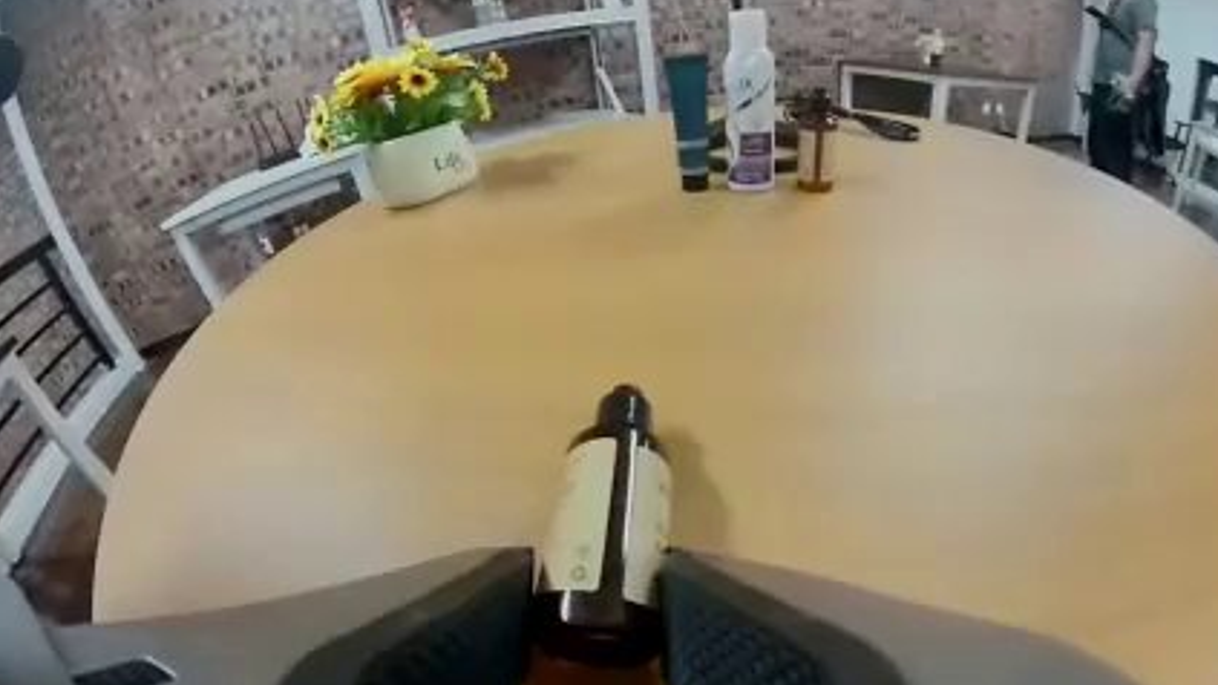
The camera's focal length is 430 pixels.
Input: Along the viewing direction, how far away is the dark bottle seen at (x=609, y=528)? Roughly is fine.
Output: 4 in
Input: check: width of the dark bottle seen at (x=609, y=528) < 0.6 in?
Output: No
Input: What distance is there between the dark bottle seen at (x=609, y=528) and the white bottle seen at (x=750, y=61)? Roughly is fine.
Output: 13 in
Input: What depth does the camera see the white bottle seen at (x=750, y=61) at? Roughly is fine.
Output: 11 in
